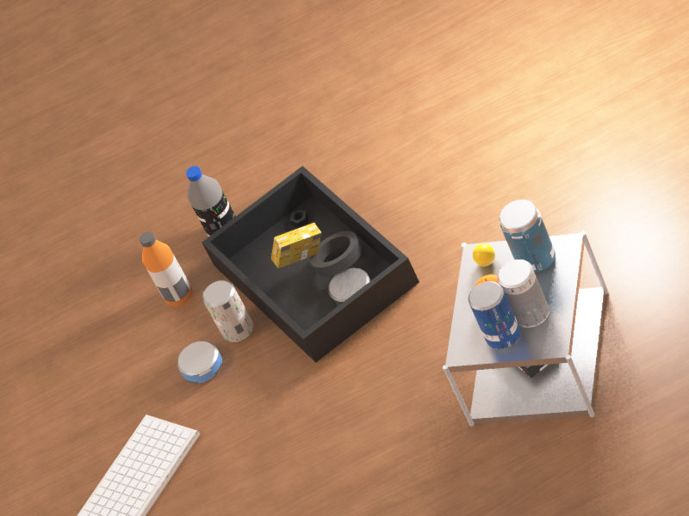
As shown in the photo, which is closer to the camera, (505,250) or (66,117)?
(505,250)

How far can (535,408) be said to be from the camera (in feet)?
17.04

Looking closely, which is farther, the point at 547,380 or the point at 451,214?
the point at 451,214

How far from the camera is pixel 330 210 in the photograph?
570.1 centimetres

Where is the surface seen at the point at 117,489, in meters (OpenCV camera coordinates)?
(-0.433, 0.443, 5.387)

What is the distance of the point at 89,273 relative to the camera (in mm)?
5818

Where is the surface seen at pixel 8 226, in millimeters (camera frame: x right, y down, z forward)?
(-713, -67, 5986)

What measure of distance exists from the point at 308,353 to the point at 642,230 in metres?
0.69

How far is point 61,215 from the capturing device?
5956mm

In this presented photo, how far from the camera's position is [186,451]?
5.41 m

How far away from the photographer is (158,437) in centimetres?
544.1

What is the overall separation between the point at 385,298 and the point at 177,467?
518mm

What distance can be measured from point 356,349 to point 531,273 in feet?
1.78

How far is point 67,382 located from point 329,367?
1.838 ft

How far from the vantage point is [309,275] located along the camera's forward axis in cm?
561.1

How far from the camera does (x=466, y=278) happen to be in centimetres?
523.6

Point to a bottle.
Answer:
(164, 271)

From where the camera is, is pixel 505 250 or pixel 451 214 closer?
pixel 505 250
